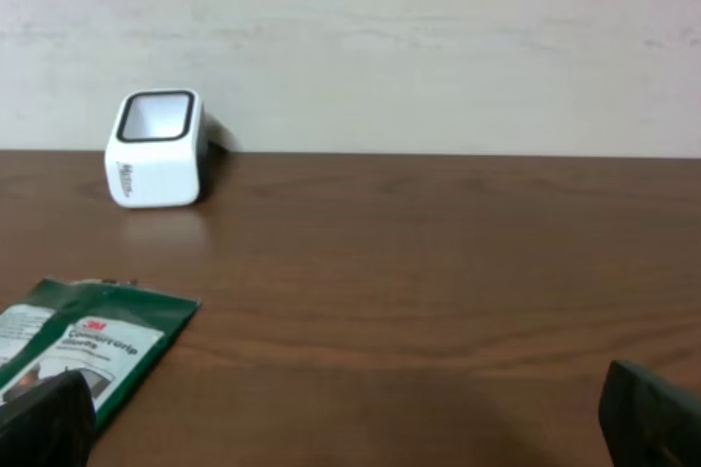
lateral correction for the packet ... left
the packet offset from the fingertips along pointing direction ... 7.9 inches
